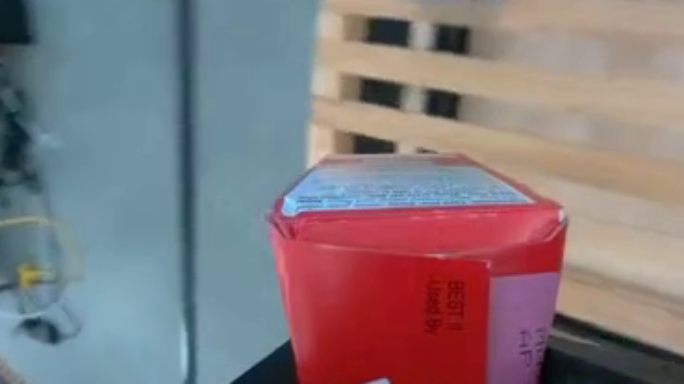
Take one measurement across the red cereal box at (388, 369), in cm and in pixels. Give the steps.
Actual size ≈ 3.3 cm
Edges: (297, 369), (540, 369)
Size in pixels = 540 - 297 = 243 px
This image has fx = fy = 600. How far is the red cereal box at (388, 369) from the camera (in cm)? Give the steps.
Depth = focal length · actual size / size in pixels = 600 · 3.3 / 243 = 8.1 cm
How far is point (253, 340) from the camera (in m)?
2.082
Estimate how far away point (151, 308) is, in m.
2.489
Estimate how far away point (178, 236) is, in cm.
221.4
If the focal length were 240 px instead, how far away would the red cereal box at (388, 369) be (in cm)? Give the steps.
Depth = focal length · actual size / size in pixels = 240 · 3.3 / 243 = 3.3 cm
